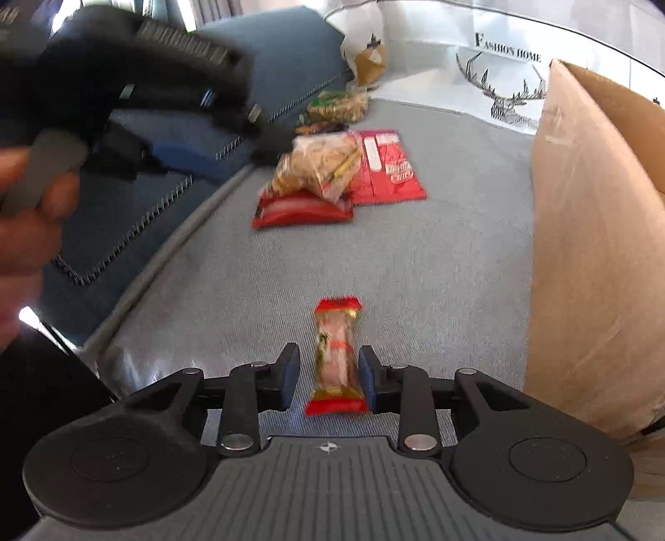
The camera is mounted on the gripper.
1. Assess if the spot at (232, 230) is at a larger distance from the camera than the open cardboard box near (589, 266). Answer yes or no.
Yes.
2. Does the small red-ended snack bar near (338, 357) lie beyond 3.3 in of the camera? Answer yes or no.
Yes.
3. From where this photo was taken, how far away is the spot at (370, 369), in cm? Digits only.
10.3
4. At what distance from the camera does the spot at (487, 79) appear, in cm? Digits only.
41.6
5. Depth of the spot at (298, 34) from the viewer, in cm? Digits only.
32.6
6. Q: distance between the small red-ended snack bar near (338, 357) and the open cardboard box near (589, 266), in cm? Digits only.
12.2
